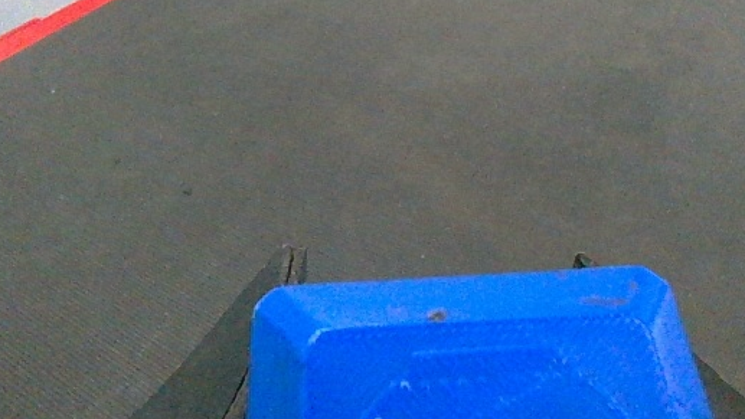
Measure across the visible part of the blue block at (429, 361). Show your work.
Physical size: about 4.8 cm
Opposite edges: (251, 361), (692, 361)
Size in the image = 692 - 251 = 441 px
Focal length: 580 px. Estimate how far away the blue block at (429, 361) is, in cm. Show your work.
Depth = focal length * physical size / size in the image = 580 * 4.8 / 441 = 6.3 cm
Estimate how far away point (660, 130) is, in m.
0.437
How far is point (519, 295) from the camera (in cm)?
6.4
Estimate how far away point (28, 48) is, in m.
0.571
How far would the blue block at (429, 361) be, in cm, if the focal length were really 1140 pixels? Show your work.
Depth = focal length * physical size / size in the image = 1140 * 4.8 / 441 = 12.4 cm
